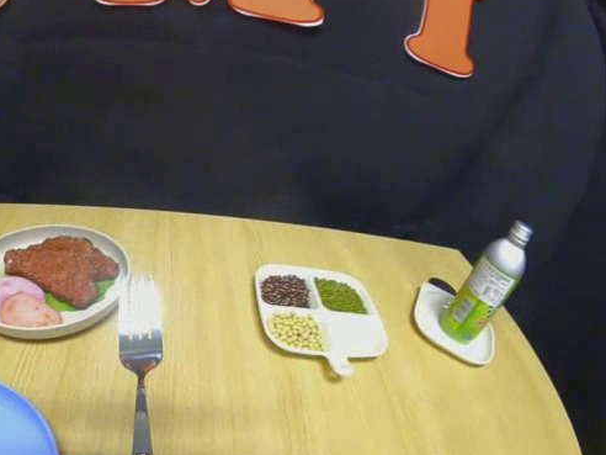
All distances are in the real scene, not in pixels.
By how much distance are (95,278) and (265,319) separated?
0.20 m

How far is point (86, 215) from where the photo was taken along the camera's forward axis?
1.945 ft

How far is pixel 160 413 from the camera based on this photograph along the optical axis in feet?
0.98

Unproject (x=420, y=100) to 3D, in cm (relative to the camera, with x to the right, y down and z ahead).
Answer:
(23.6, -26.8, 69.4)

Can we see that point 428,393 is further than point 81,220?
No

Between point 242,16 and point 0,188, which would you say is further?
point 0,188

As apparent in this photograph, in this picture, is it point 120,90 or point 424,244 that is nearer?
point 120,90

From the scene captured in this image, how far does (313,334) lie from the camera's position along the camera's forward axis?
44.0cm

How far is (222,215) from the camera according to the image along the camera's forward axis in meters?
0.76

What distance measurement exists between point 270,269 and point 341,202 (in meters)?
0.30

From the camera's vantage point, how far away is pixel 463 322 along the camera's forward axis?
50.3 cm

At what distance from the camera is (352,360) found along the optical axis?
0.44 meters

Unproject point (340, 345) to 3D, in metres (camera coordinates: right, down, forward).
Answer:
(0.047, 0.145, 0.436)

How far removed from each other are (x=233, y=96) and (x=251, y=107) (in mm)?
37

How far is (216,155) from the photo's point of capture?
2.260ft

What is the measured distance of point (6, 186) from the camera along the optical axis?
638mm

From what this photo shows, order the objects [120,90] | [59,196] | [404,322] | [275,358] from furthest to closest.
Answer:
[59,196] > [120,90] > [404,322] > [275,358]

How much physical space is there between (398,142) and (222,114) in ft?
1.06

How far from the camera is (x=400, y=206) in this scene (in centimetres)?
82.5

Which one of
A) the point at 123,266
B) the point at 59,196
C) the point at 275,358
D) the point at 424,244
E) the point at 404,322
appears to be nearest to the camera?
the point at 275,358

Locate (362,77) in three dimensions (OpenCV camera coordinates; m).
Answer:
(0.126, -0.295, 0.655)

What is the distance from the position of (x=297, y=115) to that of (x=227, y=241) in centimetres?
27.7

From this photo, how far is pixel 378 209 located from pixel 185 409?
0.61 metres
